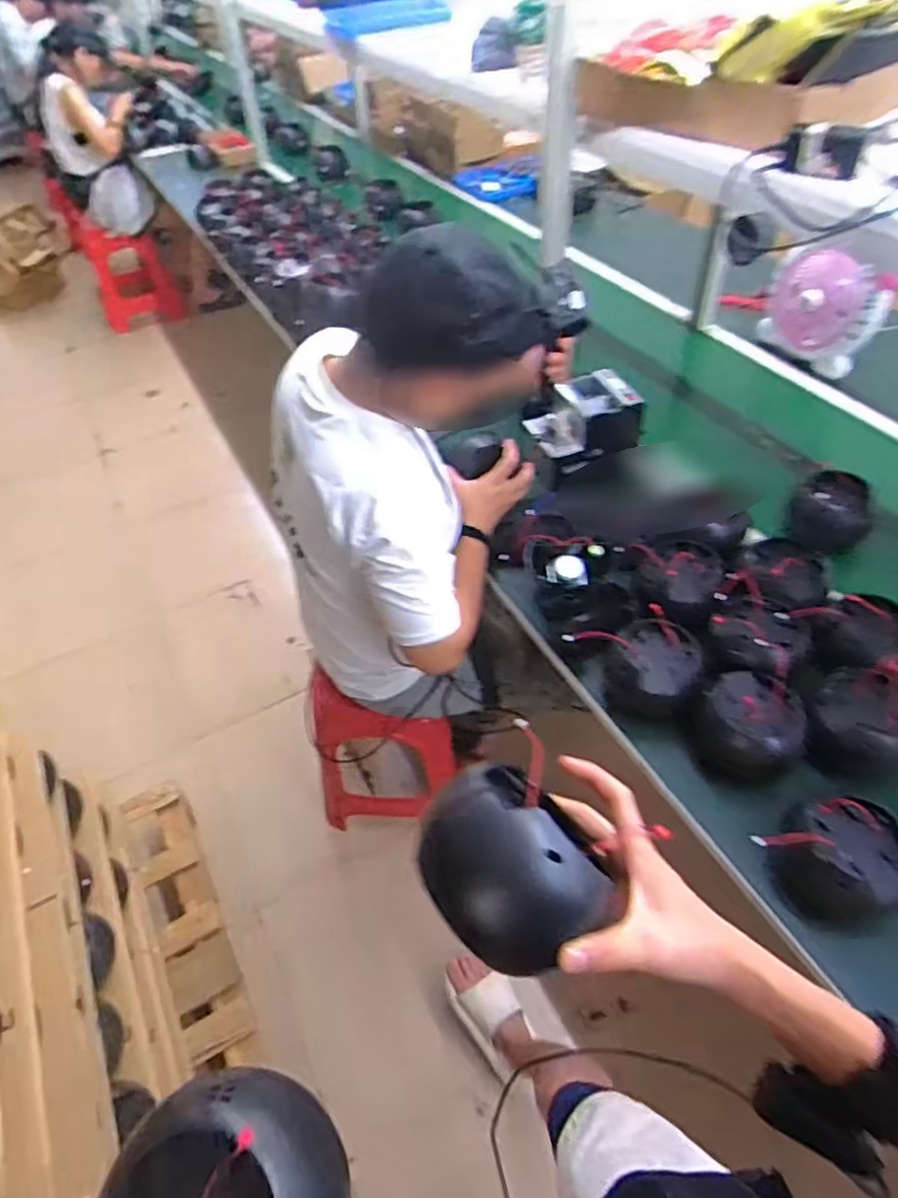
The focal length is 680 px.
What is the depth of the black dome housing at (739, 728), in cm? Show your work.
Edges: (686, 728), (807, 728)
Real size ~ 15.4 cm
Size in pixels = 807 - 686 = 121 px
Depth = focal length * real size / size in pixels = 680 * 15.4 / 121 = 86.5 cm
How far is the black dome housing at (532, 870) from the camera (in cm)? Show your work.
Edges: (458, 775), (594, 931)
Real size ~ 13.8 cm
Size in pixels = sqrt((594 - 458)**2 + (931 - 775)**2) = 207 px
Depth = focal length * real size / size in pixels = 680 * 13.8 / 207 = 45.3 cm
